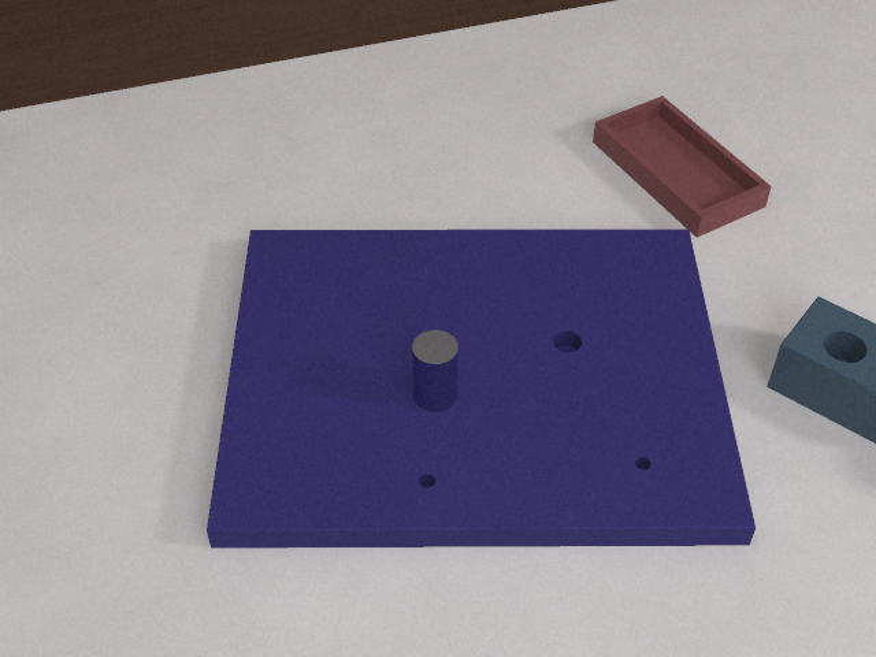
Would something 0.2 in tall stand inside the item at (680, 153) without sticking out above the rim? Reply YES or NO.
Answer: YES.
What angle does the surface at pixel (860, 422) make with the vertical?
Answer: 0 degrees.
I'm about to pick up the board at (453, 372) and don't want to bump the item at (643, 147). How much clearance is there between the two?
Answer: 0.4 in.
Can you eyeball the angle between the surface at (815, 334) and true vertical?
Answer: 90 degrees.
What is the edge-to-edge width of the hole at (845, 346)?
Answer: 0.7 in.
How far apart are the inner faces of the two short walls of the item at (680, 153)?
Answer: 3.2 in.
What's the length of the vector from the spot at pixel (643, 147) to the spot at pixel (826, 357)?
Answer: 7.2 in.
